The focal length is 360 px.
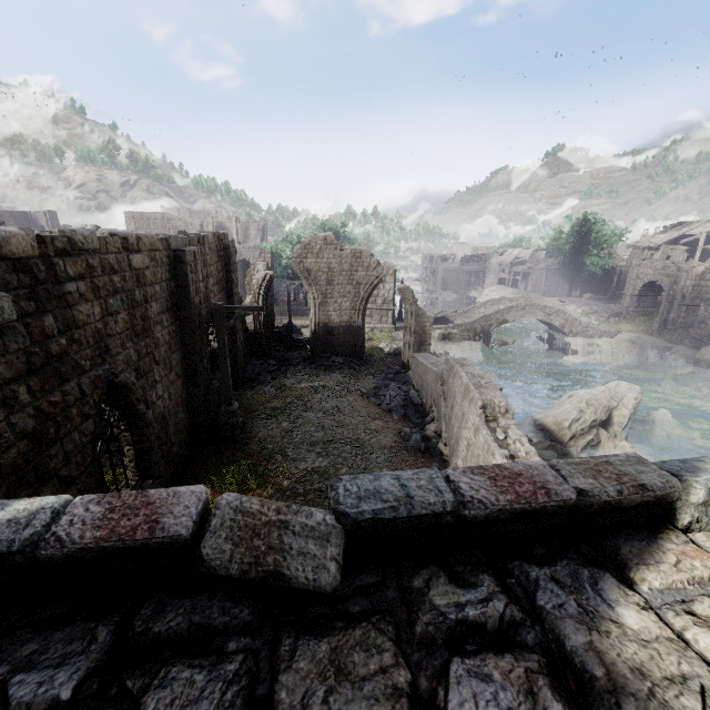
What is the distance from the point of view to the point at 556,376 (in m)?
29.7

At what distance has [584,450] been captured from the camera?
15.3 metres

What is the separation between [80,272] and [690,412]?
3121cm

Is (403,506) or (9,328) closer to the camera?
(403,506)

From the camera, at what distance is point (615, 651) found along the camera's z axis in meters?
1.24

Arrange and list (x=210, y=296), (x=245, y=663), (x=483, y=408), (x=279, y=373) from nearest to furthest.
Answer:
(x=245, y=663) < (x=483, y=408) < (x=210, y=296) < (x=279, y=373)

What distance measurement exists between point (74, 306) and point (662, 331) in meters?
45.9

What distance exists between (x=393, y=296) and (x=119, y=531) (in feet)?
104

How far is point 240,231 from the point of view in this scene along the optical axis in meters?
67.1

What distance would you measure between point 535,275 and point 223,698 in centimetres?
7649

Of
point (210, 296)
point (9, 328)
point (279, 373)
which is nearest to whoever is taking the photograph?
point (9, 328)

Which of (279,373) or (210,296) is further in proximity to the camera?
(279,373)

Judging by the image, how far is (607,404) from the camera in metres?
16.2

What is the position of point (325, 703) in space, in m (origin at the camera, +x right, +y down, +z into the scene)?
(-0.09, 1.07, 1.09)

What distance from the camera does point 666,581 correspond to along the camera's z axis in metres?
1.50

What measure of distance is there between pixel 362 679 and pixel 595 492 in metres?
1.27

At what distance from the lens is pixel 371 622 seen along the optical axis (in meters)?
1.32

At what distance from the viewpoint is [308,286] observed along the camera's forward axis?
20.9 meters

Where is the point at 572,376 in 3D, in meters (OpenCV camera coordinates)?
(18.17, 1.80, 29.59)

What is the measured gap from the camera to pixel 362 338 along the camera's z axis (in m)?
22.4

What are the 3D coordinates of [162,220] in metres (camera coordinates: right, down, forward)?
(-30.46, -21.33, 56.19)

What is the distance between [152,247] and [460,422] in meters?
9.62

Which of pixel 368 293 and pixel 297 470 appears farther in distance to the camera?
pixel 368 293
